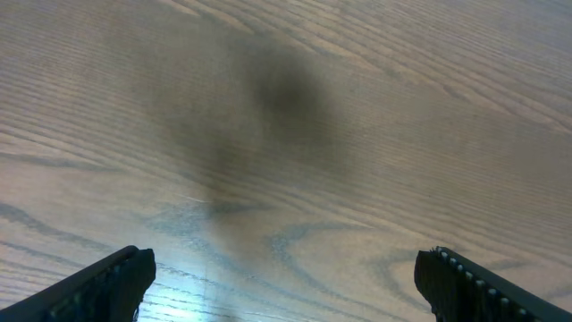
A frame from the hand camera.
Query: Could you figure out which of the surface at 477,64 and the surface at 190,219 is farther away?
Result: the surface at 477,64
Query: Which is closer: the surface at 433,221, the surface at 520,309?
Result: the surface at 520,309
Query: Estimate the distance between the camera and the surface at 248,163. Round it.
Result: ~0.29 metres
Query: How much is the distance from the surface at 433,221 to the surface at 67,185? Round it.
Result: ~0.36 metres
